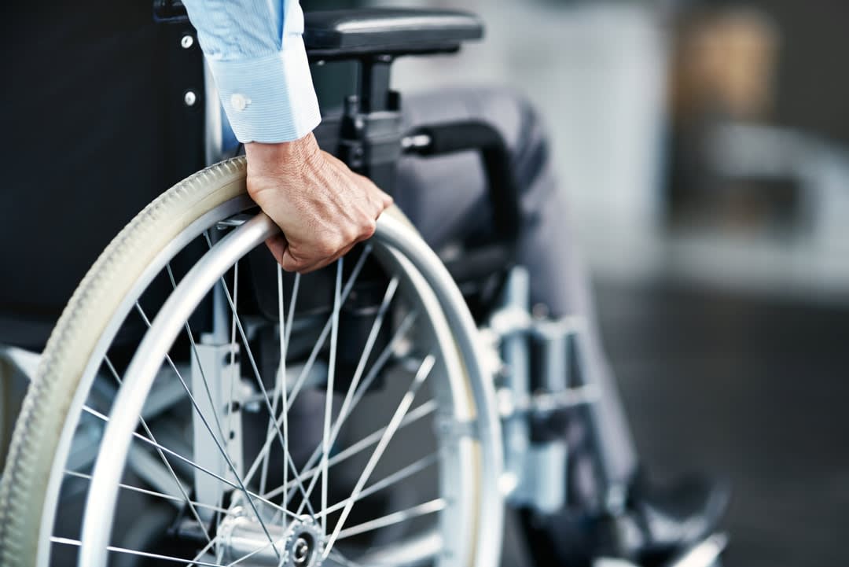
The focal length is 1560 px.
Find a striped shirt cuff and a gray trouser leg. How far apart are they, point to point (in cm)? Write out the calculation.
Striped shirt cuff: pixel (268, 95), depth ≈ 123.6 cm
Gray trouser leg: pixel (543, 231), depth ≈ 186.2 cm
Gap across the image ≈ 27.9 cm
Depth gap = 186.2 − 123.6 = 62.6 cm
Distance = √(gap across the image² + depth gap²) = √(27.9² + 62.6²) = 68.5 cm
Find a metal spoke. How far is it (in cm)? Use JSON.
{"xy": [329, 393], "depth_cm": 139.6}
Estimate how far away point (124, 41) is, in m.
1.362
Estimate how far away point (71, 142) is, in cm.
139.6
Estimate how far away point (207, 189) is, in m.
1.195
